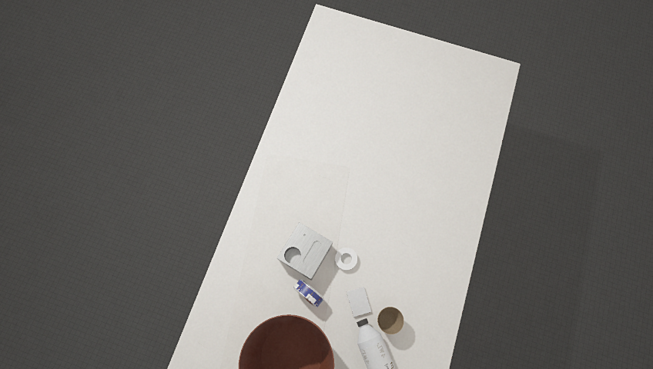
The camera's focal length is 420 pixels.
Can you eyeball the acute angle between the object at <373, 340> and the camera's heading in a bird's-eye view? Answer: 25 degrees.
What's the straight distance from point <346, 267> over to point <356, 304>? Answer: 10.6 cm.
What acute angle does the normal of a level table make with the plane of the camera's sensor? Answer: 74 degrees.
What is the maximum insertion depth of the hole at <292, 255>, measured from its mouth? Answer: 3.7 cm.
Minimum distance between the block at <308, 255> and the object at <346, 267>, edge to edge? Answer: 2.2 cm.
